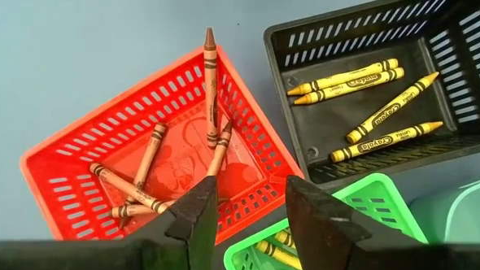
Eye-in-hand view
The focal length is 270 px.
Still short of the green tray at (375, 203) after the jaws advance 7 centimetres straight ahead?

Nope

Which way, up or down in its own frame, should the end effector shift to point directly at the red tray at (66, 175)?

Down

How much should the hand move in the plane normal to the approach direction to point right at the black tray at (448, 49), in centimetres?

16.2 centimetres to the right, 5.4 centimetres up

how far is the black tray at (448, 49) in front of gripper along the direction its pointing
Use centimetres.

~12.1 centimetres

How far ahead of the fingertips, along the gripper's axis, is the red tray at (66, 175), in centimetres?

~7.6 centimetres

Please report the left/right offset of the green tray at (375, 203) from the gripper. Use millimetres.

89 millimetres to the right

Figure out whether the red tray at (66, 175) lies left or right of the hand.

Left

